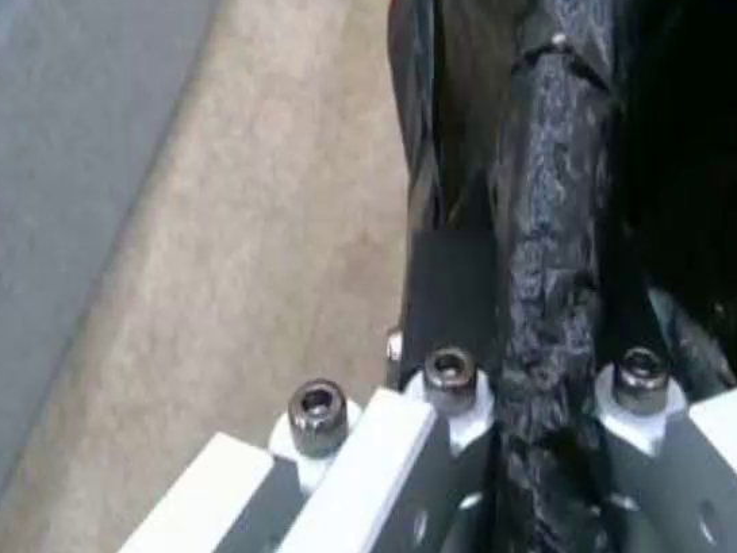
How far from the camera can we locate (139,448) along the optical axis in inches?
19.43

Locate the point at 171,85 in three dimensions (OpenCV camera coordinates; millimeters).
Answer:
(-165, -122, 574)

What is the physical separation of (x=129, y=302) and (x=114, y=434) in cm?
7.7

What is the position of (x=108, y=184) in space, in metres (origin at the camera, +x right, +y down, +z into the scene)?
(-0.194, -0.054, 0.524)

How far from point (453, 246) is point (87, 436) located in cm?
45.1

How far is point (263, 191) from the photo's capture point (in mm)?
544

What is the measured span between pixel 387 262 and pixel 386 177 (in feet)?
0.185

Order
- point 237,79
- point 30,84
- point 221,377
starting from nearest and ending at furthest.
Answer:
point 30,84
point 221,377
point 237,79

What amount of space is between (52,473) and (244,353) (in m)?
0.144

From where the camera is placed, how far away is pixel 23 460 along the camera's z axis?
0.506m

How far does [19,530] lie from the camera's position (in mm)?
491

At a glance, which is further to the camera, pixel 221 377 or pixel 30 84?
pixel 221 377

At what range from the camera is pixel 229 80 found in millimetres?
589

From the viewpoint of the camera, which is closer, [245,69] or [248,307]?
[248,307]

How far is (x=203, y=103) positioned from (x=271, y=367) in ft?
0.656

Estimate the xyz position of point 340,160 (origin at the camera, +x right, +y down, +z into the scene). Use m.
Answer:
(-0.022, -0.072, 0.540)

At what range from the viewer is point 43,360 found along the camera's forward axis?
1.644ft

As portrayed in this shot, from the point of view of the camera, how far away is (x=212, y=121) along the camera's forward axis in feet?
1.894

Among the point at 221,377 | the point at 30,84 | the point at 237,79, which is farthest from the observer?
the point at 237,79

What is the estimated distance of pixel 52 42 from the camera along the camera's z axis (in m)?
0.443

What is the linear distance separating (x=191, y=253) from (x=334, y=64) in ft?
0.552

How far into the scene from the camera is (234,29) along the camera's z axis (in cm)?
60.9
